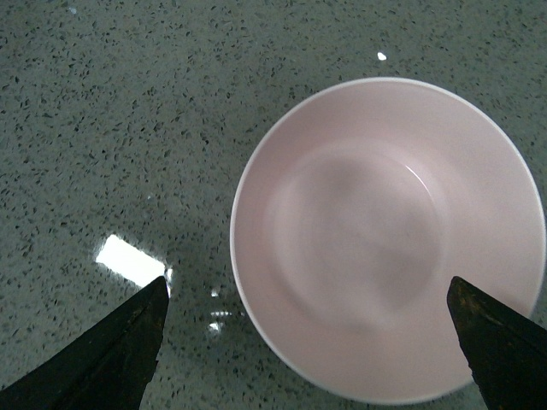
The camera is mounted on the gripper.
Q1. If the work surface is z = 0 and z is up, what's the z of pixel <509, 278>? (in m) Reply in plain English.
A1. It's 0.032 metres up.

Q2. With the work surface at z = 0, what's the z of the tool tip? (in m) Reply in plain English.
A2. I'd estimate 0.062 metres.

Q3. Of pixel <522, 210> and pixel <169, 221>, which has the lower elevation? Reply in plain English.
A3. Pixel <169, 221> is lower.

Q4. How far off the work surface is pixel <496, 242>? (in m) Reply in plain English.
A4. Its height is 0.027 metres.

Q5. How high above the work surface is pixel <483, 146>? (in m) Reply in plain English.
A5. It's 0.036 metres up.

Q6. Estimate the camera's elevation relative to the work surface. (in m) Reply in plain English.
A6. It's 0.163 metres up.

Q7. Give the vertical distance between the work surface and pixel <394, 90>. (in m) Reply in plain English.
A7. Its height is 0.042 metres.

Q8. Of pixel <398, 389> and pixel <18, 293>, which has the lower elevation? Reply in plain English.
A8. It's pixel <18, 293>.

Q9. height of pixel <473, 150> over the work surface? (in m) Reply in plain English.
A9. Its height is 0.032 metres.

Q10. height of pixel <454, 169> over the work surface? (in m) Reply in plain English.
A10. Its height is 0.020 metres.

